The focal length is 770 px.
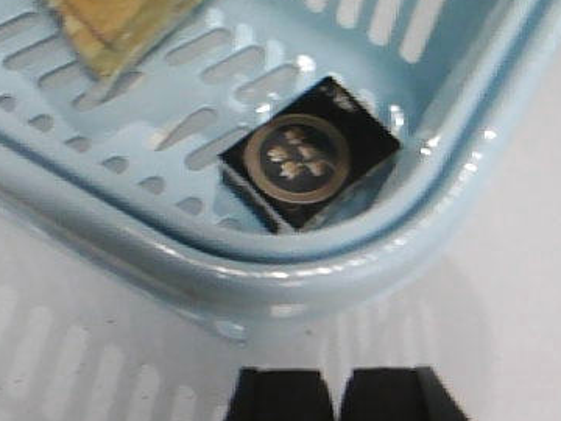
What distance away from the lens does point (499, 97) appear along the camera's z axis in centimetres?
20.0

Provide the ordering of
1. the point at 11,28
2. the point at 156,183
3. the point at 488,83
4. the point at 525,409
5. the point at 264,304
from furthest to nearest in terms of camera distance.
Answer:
1. the point at 11,28
2. the point at 156,183
3. the point at 525,409
4. the point at 488,83
5. the point at 264,304

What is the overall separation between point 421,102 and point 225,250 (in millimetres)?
246

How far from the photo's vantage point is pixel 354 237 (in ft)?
0.590

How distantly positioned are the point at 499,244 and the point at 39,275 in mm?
226

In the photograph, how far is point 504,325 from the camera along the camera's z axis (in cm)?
37.0

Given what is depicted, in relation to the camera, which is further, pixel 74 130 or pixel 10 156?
pixel 74 130

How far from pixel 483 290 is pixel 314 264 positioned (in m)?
0.222

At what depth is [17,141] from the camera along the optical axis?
0.654 ft

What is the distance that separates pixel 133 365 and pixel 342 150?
14.0cm

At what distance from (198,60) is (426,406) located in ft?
1.114

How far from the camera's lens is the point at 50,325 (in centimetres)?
35.8

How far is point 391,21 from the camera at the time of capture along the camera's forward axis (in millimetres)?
378

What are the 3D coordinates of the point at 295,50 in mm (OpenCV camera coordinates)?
(8, -87, 419)

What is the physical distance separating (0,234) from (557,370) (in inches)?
10.76

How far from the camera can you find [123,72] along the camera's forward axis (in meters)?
0.410

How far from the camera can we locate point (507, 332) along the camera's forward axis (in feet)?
1.207

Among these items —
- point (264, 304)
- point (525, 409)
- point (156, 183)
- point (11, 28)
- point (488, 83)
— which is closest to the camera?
point (264, 304)

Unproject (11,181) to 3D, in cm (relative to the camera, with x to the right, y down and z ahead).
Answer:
(-6.6, -0.7, 19.3)

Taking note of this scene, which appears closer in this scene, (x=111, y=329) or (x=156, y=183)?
(x=111, y=329)

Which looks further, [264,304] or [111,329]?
[111,329]

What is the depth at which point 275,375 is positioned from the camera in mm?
112

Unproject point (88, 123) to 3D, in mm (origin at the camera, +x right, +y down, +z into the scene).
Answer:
(-97, -44, 395)
